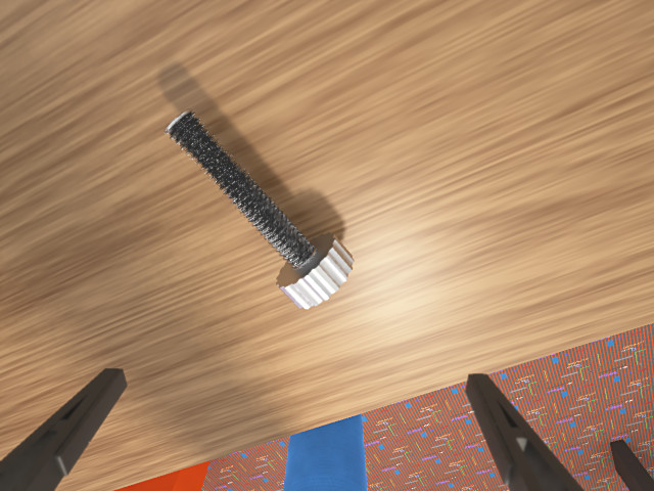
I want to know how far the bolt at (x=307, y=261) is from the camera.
22.8 cm
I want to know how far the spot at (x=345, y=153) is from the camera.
23.2 cm
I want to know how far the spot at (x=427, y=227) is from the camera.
25.3 cm
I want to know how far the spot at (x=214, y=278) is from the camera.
27.3 cm
